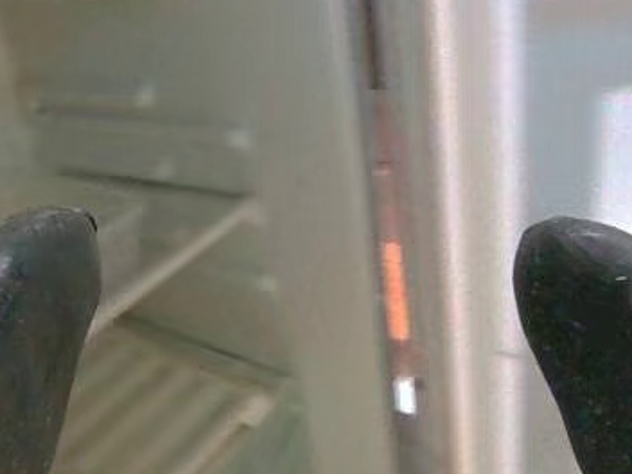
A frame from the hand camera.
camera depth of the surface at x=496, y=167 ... 34.5 centimeters
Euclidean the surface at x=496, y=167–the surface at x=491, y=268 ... 6.8 centimeters
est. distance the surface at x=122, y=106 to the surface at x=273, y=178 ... 13.0 centimeters
